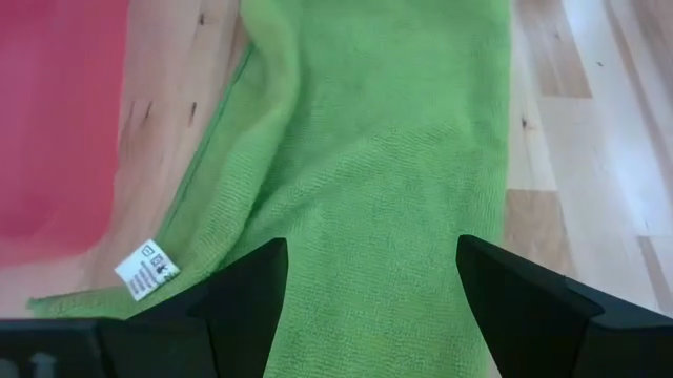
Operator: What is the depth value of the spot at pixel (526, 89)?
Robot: 0.238 m
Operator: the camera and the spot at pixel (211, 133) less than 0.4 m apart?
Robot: yes
